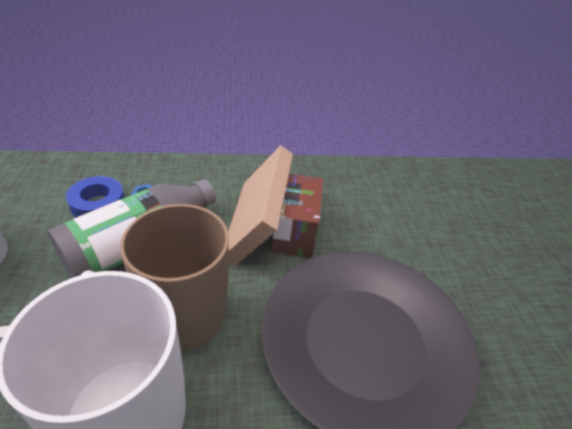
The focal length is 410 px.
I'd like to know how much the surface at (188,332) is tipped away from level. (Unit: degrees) 85°
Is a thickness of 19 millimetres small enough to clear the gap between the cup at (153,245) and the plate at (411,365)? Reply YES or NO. YES
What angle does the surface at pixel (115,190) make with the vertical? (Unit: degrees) 90°
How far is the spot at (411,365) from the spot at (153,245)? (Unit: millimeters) 250 millimetres
